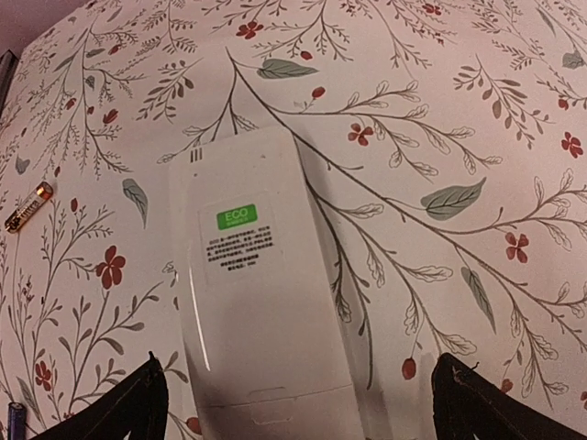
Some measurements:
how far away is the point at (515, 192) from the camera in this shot roughly 11.9 centimetres
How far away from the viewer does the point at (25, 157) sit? roughly 17.0 centimetres
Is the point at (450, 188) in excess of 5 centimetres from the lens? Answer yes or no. yes
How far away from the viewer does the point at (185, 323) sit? roughly 10.2 centimetres
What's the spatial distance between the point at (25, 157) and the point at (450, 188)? roughly 27.5 centimetres
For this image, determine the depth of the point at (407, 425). roughly 9.3 centimetres
